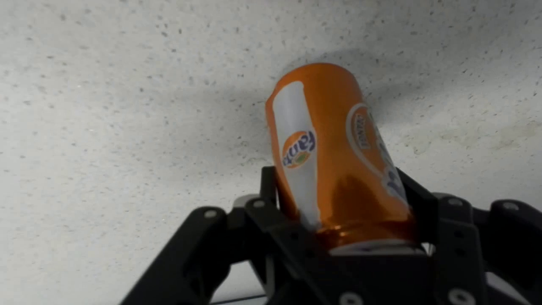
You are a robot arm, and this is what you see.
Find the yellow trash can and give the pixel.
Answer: I'd need a view that shows the yellow trash can, and this one doesn't.
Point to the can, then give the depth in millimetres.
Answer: <328, 126>, 143 mm
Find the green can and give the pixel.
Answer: I can't spot any green can.
